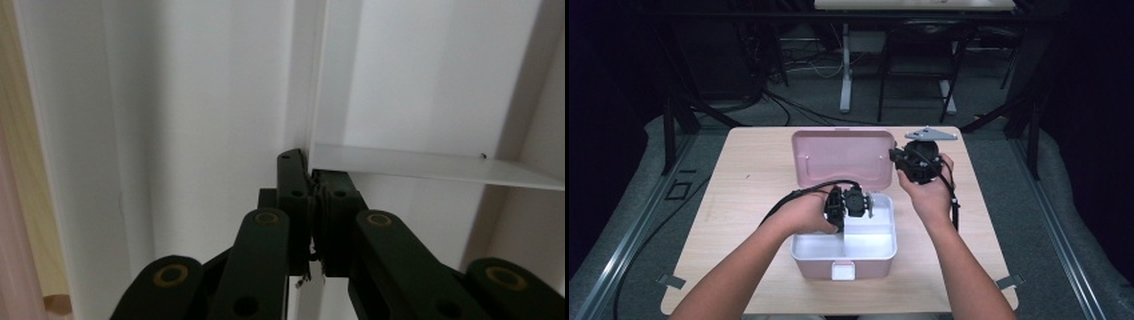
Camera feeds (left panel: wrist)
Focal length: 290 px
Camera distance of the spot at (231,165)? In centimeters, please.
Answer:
about 13.7 cm
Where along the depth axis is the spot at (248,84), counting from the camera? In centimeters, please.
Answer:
about 12.7 cm
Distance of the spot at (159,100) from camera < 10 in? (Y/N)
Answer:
Y
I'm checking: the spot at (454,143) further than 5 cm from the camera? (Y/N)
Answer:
Y
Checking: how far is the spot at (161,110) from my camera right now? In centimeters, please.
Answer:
about 12.9 cm
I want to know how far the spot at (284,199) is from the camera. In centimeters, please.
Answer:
about 7.7 cm
